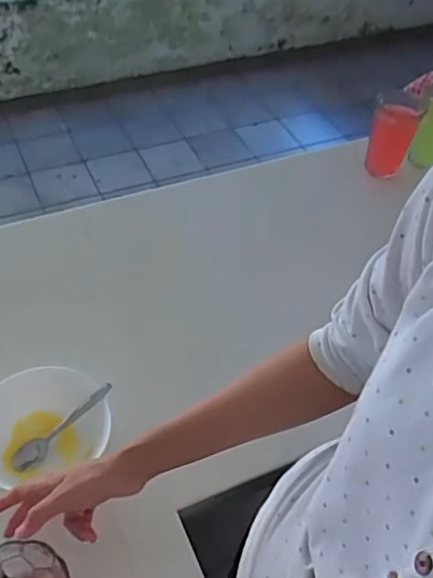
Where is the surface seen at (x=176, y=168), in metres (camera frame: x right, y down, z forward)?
(-0.147, -0.440, 2.219)

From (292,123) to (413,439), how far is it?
2.255m

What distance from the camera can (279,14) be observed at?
2.676 metres

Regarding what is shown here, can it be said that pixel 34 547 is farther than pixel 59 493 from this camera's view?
Yes

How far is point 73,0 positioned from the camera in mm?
2227

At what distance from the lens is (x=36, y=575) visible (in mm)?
571

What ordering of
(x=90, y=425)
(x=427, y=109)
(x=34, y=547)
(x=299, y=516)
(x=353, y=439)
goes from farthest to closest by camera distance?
(x=427, y=109)
(x=90, y=425)
(x=34, y=547)
(x=299, y=516)
(x=353, y=439)

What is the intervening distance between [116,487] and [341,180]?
2.614 feet

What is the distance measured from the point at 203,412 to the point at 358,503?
212mm

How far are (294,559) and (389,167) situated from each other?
30.07 inches

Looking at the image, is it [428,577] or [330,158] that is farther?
[330,158]

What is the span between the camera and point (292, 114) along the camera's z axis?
243.4cm

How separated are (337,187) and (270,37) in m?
1.767

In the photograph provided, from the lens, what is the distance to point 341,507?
33.7 cm

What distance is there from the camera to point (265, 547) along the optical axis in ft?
1.518

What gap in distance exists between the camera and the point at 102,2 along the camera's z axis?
226.7cm

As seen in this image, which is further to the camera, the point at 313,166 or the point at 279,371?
the point at 313,166

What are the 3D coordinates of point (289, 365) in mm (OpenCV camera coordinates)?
(60, 63, 501)

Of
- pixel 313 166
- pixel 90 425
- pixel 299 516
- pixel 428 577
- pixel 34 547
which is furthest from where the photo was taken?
pixel 313 166

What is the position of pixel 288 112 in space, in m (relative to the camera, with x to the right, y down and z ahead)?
(0.286, -0.704, 2.433)

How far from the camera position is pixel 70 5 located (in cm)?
224.5

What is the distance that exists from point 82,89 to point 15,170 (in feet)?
1.685

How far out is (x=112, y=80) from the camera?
2.460 metres
